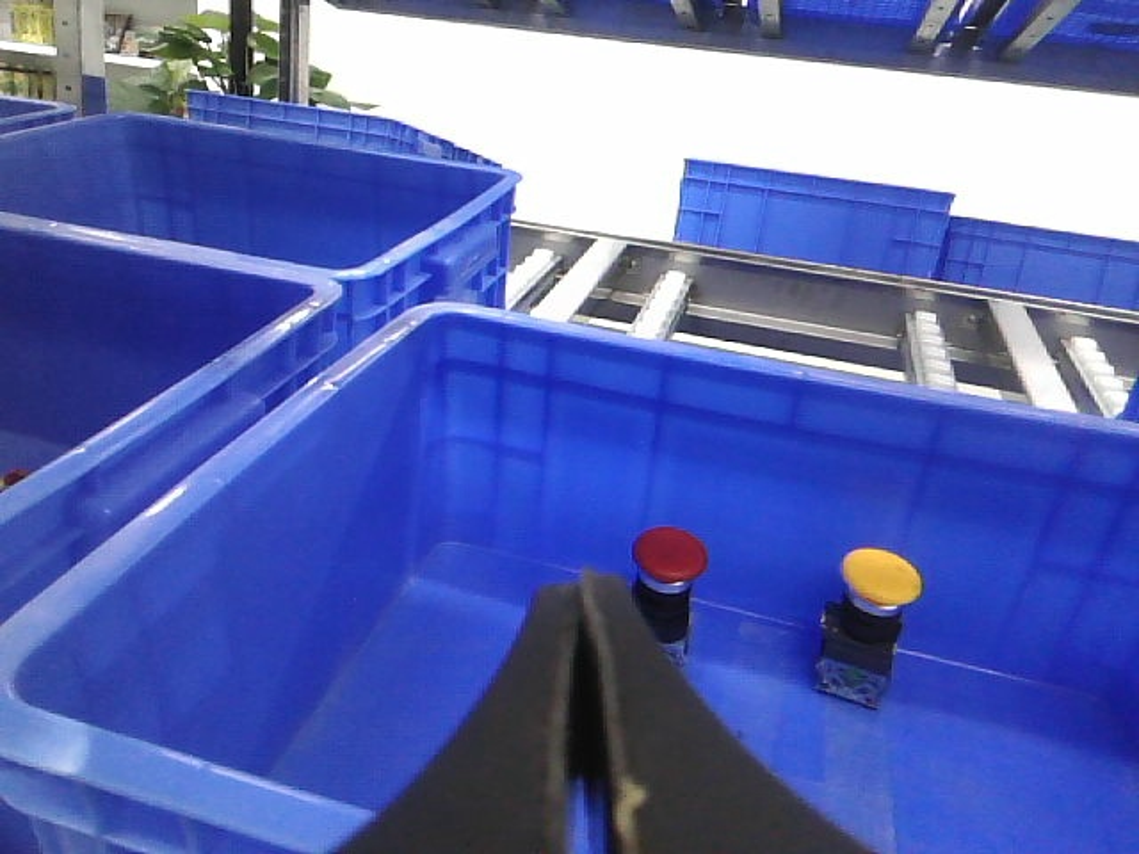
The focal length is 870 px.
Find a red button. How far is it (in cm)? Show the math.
Position in the image: (670, 552)
Edge pixels: (634, 555), (707, 555)
Size in pixels = 707 − 634 = 73 px
Actual size ≈ 3.6 cm
Depth = focal length × actual size / size in pixels = 870 × 3.6 / 73 = 42.9 cm
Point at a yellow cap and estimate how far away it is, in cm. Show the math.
Position in the image: (880, 577)
Edge pixels: (844, 577), (920, 577)
Size in pixels = 920 − 844 = 76 px
Actual size ≈ 3.7 cm
Depth = focal length × actual size / size in pixels = 870 × 3.7 / 76 = 42.4 cm
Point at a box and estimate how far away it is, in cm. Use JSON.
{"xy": [246, 671], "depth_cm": 35.0}
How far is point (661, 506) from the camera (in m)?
0.49
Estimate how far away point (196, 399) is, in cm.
36.3
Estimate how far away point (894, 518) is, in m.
0.45
